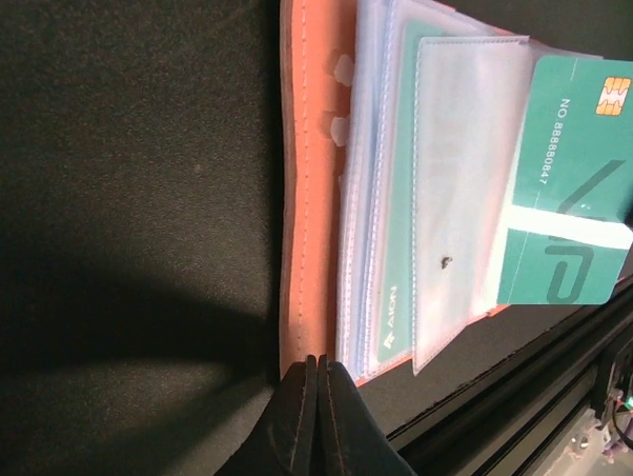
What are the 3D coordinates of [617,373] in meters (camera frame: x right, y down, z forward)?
(0.247, 0.111, 0.335)

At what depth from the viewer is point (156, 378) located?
0.262 feet

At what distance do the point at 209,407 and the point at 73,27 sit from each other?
0.246ft

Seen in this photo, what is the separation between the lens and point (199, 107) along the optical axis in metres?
0.076

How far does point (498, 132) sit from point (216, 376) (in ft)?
0.345

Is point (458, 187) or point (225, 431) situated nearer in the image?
point (225, 431)

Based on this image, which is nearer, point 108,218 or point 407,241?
point 108,218

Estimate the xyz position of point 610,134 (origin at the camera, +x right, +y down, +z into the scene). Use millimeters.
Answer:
(93, -33, 130)

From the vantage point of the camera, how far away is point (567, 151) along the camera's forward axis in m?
0.132

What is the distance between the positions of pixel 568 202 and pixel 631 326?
31.8 cm

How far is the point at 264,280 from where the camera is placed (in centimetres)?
9.2

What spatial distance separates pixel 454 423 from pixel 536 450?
105 millimetres

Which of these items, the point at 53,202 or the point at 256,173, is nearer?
the point at 53,202

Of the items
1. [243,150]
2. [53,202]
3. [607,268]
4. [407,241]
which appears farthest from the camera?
[607,268]

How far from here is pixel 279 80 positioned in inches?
3.38

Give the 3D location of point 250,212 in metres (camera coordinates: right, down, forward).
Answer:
(-0.014, -0.005, 0.087)

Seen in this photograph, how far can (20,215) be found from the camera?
61 mm

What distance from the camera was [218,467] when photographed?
0.094 m

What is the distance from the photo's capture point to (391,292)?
104mm

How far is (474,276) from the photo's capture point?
0.452ft

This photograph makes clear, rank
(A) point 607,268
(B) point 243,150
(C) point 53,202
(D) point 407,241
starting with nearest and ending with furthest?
(C) point 53,202
(B) point 243,150
(D) point 407,241
(A) point 607,268

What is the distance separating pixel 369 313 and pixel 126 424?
2.23 inches

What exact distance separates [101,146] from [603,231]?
0.156m
